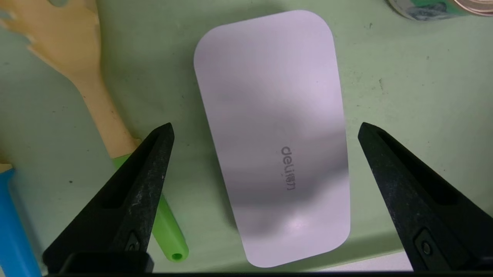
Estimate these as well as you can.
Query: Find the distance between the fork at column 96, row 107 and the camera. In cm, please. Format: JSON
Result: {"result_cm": 11.6}
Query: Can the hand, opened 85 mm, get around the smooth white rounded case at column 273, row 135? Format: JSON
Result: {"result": true}
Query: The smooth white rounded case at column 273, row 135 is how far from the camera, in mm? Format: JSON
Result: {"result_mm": 113}
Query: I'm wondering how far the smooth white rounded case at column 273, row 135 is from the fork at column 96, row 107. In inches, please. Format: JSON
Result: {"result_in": 3.3}
